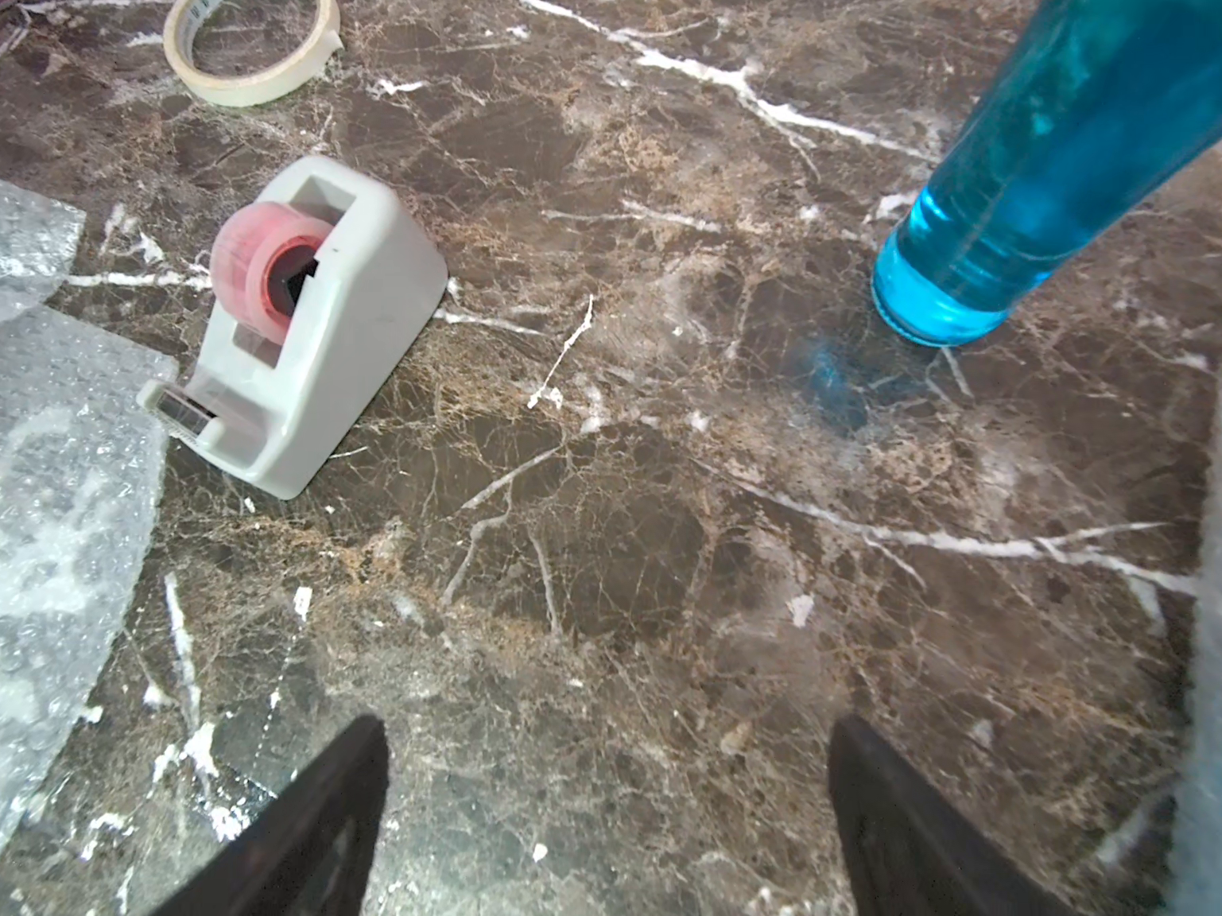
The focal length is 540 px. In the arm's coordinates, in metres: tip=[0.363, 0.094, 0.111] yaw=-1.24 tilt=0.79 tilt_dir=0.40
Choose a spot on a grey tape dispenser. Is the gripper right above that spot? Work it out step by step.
Grey tape dispenser: at (309, 325)
Where the gripper would land: (626, 689)
Gap right in the image ≈ -0.114 m
Gap up in the image ≈ 0.116 m
Image right, in the arm's axes = (cos(yaw), sin(yaw)) = (cos(-1.24), sin(-1.24)) = (0.325, -0.946)
Image up, in the arm's axes = (-sin(yaw), cos(yaw)) = (0.946, 0.325)
Move = gap right · image right + gap up · image up = -0.114 · (0.325, -0.946) + 0.116 · (0.946, 0.325) = (0.073, 0.146) m
New position = tip + move = (0.363, 0.094) + (0.073, 0.146) = (0.436, 0.240) m
Length of the move = √(0.073² + 0.146²) = 0.163 m
Lined up (within 0.02 m)? 0.163 ≥ 0.02, so no
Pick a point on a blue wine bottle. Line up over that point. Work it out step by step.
Blue wine bottle: at (1084, 142)
Where the gripper would land: (626, 689)
Gap right in the image ≈ 0.118 m
Gap up in the image ≈ 0.128 m
Image right, in the arm's axes = (cos(yaw), sin(yaw)) = (cos(-1.24), sin(-1.24)) = (0.325, -0.946)
Image up, in the arm's axes = (-sin(yaw), cos(yaw)) = (0.946, 0.325)
Move = gap right · image right + gap up · image up = 0.118 · (0.325, -0.946) + 0.128 · (0.946, 0.325) = (0.159, -0.070) m
New position = tip + move = (0.363, 0.094) + (0.159, -0.070) = (0.522, 0.024) m
Length of the move = √(0.159² + (-0.070)²) = 0.174 m
Already lined up (within 0.02 m)? 0.174 ≥ 0.02, so no
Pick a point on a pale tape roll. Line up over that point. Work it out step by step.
Pale tape roll: at (250, 31)
Where the gripper would land: (626, 689)
Gap right in the image ≈ -0.207 m
Gap up in the image ≈ 0.310 m
Image right, in the arm's axes = (cos(yaw), sin(yaw)) = (cos(-1.24), sin(-1.24)) = (0.325, -0.946)
Image up, in the arm's axes = (-sin(yaw), cos(yaw)) = (0.946, 0.325)
Move = gap right · image right + gap up · image up = -0.207 · (0.325, -0.946) + 0.310 · (0.946, 0.325) = (0.226, 0.297) m
New position = tip + move = (0.363, 0.094) + (0.226, 0.297) = (0.589, 0.391) m
Length of the move = √(0.226² + 0.297²) = 0.373 m
Already lined up (within 0.02 m)? 0.373 ≥ 0.02, so no
